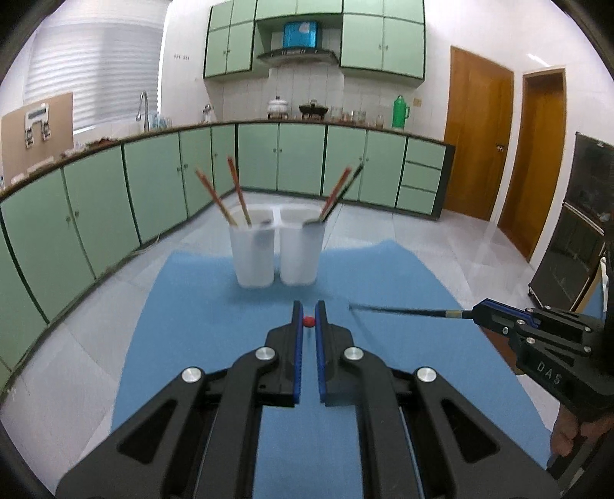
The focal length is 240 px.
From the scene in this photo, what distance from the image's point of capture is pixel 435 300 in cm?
39.5

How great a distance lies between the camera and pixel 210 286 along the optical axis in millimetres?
399

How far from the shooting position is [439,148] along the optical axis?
5.740 ft

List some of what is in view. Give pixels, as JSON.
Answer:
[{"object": "black chopstick", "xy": [403, 310]}]

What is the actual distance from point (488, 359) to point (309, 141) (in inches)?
86.15

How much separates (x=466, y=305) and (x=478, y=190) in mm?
1989

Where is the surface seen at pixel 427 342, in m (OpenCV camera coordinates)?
(0.182, 0.139, 0.310)

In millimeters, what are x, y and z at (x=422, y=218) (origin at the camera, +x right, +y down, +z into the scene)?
(1136, -334, 2145)

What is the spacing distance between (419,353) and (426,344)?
0.02 metres

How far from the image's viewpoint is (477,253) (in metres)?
1.62

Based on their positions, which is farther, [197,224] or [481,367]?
[197,224]

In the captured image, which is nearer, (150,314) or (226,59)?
(150,314)

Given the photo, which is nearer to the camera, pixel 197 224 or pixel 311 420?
pixel 311 420

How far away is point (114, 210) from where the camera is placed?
3.443ft

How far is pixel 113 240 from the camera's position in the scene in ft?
3.53

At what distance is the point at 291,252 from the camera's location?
376 mm

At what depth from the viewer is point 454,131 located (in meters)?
2.04

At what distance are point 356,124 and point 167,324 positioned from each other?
2140 mm
